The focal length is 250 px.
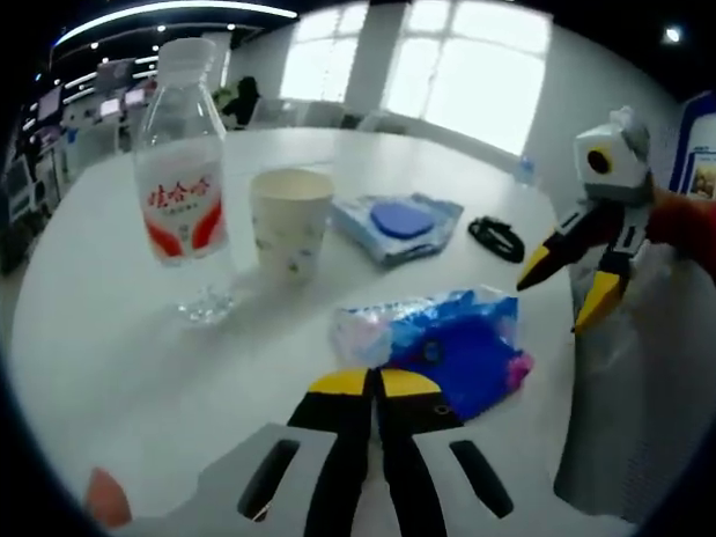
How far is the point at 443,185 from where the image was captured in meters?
0.587

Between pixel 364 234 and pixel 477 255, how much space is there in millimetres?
167

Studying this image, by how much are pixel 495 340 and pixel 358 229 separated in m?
0.174

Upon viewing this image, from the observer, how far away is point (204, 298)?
13.7 centimetres

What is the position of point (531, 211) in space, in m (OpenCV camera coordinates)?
(0.588, -0.194, 0.668)

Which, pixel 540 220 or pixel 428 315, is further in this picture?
pixel 540 220

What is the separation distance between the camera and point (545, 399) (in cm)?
13.7

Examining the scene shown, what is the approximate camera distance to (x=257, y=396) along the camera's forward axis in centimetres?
12.1

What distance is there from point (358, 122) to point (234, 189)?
249.2 centimetres

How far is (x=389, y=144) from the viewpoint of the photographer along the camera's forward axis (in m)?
1.042

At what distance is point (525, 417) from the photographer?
12.6 centimetres

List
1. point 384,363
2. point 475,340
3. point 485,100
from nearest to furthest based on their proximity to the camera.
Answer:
1. point 384,363
2. point 475,340
3. point 485,100

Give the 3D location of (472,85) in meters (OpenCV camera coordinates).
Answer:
(1.155, -1.899, 1.805)

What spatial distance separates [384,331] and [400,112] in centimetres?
304.4

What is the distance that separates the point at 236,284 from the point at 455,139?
8.835 feet

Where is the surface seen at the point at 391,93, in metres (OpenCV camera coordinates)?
(0.380, -2.143, 2.432)

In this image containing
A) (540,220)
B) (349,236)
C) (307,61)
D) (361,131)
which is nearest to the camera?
(349,236)

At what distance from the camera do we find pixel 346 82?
2653mm

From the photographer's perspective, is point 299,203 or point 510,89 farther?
point 510,89

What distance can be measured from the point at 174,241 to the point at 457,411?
0.183m

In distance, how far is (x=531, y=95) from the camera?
4.753 feet

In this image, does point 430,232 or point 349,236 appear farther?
point 430,232

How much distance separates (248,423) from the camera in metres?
0.106
